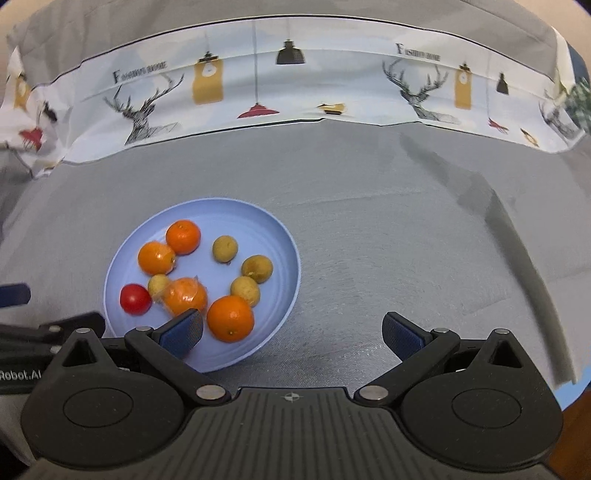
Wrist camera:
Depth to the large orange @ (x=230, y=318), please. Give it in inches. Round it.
About 8 inches from the camera.

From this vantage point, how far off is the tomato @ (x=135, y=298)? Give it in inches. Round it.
Estimated at 9 inches.

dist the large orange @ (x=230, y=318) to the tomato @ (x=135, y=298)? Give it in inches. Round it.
Around 4 inches.

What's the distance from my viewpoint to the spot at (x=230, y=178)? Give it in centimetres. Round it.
Its depth is about 37 centimetres.

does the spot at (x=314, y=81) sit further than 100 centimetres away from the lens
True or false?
False

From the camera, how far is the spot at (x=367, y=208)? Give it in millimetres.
336 millimetres.

